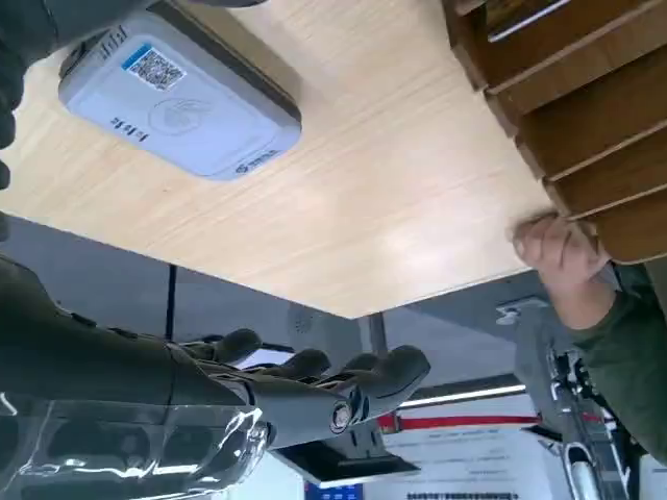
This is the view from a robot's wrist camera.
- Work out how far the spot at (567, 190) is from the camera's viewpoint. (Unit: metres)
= 0.209
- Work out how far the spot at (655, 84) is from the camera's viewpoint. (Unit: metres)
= 0.175
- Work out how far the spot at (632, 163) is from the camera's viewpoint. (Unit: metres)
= 0.196
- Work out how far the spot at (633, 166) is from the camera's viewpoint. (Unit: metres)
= 0.196
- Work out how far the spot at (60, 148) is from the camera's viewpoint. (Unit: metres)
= 0.307
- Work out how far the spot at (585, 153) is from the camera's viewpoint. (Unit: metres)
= 0.186
